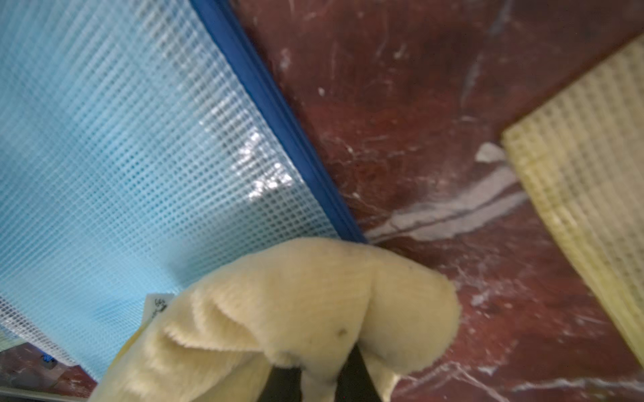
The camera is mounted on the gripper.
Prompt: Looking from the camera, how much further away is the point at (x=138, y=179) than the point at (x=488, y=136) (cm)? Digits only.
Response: 2.8

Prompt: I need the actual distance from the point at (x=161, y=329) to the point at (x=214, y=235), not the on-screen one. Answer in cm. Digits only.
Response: 3.7

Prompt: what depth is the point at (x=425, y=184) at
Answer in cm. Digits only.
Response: 7.8

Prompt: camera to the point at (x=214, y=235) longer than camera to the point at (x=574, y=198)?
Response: yes

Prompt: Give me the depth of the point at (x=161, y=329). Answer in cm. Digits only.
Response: 8.0

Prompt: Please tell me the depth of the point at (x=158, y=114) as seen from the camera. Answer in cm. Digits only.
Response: 8.1

